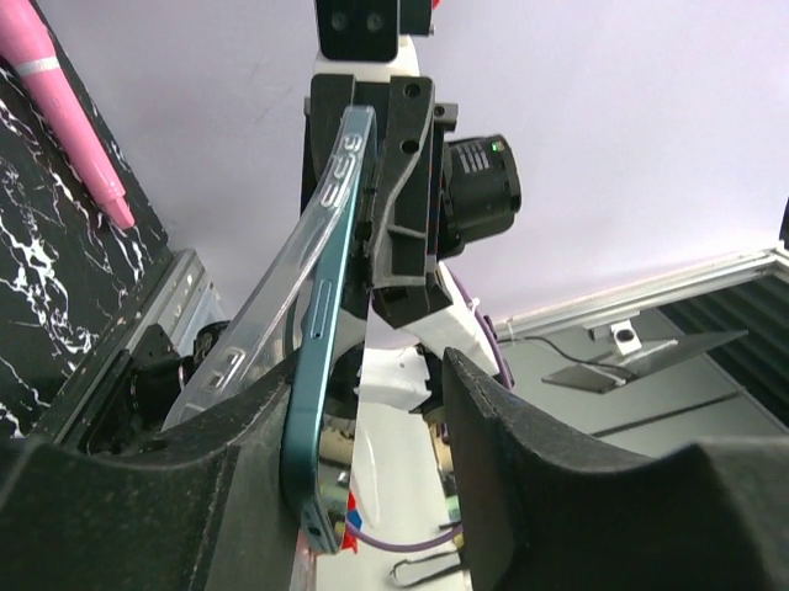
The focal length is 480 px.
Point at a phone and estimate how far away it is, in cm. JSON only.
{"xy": [316, 454], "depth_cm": 10.4}
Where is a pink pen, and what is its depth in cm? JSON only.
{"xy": [26, 43], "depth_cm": 43.2}
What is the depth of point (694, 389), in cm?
303.4
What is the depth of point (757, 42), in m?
0.608
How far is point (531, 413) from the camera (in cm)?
9.2
